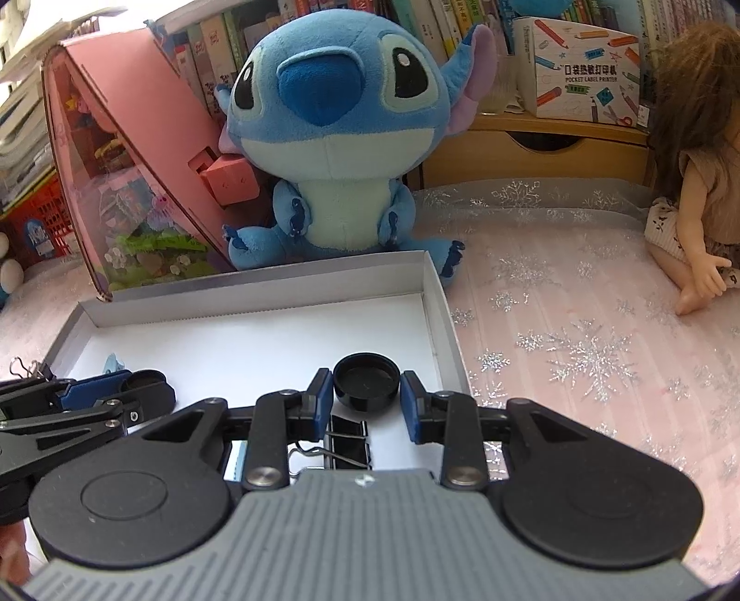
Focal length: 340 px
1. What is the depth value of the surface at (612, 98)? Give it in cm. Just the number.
22.0
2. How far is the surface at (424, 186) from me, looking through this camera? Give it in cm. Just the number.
29.6
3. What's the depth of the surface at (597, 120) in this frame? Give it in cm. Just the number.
23.9
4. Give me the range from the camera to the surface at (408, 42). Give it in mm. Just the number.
166
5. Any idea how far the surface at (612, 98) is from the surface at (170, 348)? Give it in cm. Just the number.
43.3
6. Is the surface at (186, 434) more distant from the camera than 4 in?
nope
